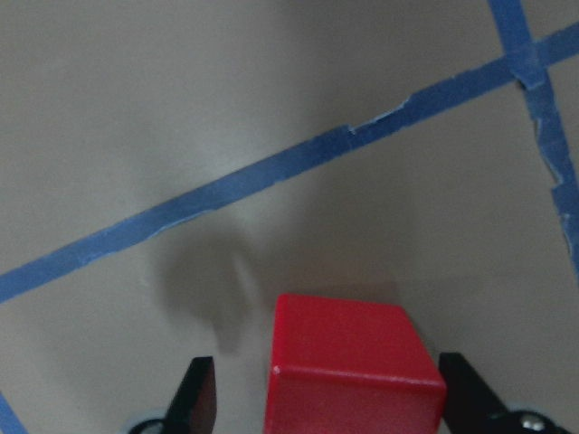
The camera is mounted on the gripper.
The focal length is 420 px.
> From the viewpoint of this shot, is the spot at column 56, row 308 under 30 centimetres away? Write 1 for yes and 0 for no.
1
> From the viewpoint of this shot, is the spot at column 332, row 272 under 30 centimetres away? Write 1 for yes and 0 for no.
1
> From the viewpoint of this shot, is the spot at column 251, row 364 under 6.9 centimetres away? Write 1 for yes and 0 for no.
0
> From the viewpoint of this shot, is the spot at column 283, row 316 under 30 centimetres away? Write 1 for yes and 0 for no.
1
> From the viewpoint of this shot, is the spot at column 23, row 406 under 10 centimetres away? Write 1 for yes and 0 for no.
0
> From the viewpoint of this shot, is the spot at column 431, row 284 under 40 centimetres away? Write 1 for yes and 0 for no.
1
